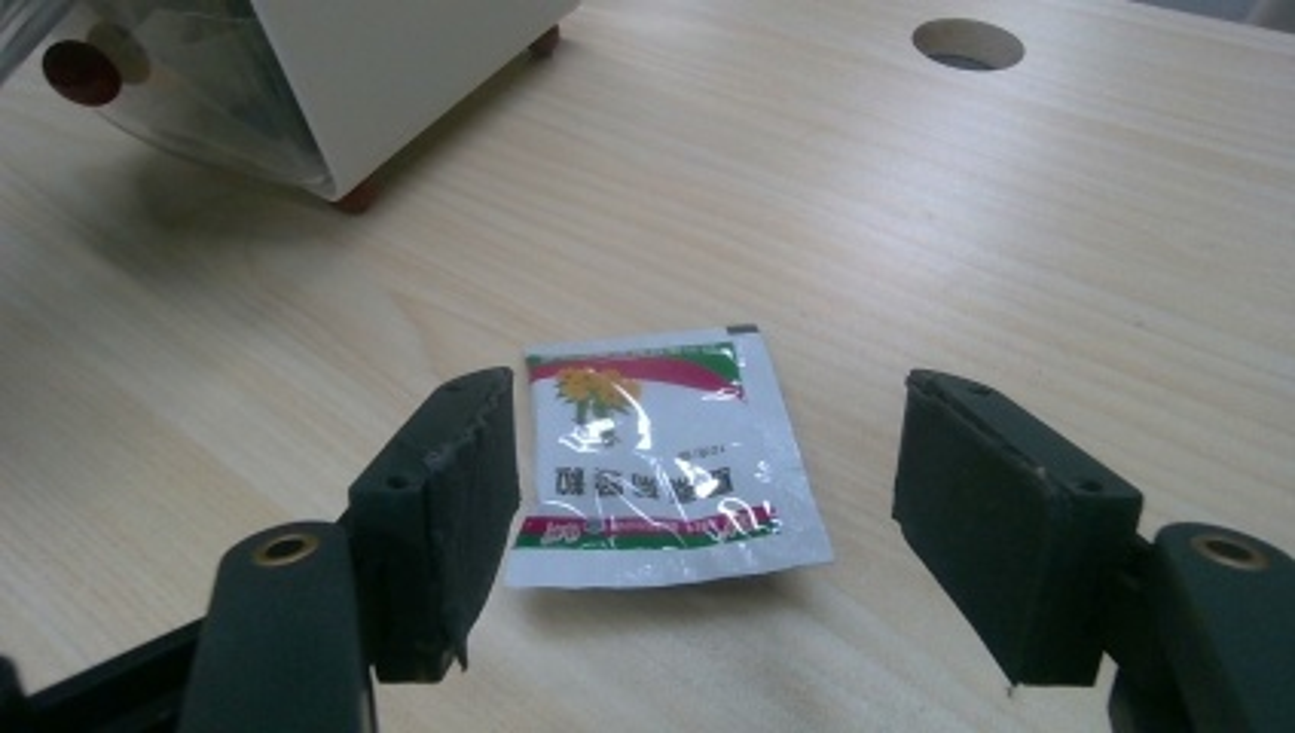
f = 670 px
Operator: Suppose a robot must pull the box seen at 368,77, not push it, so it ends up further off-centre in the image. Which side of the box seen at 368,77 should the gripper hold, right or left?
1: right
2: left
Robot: 2
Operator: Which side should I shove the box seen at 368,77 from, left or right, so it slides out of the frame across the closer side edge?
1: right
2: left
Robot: 1
